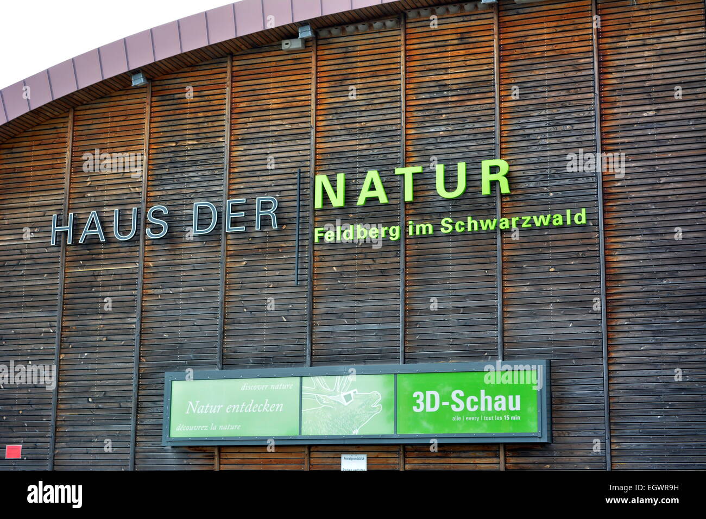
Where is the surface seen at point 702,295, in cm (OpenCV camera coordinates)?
(578, 60, 1638)

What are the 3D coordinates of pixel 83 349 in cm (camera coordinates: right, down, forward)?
(-530, 178, 1945)

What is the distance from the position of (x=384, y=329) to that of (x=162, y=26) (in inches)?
293

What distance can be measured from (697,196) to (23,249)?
43.0 ft

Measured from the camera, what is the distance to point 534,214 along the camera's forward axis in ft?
57.0

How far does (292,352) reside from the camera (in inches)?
717

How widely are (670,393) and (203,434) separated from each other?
8.29m

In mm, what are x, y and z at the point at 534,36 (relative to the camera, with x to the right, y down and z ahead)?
(3292, -4040, 17938)

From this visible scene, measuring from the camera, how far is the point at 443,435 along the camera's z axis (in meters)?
16.9

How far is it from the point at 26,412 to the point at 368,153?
8.46m

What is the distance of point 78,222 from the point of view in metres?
20.1

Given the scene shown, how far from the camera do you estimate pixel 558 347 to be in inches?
664

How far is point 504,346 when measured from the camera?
17109 millimetres

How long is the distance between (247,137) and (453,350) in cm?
585

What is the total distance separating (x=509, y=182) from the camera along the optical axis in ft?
57.8

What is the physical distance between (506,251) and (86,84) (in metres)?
9.02

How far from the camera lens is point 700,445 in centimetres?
1593

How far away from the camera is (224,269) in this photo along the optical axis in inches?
742
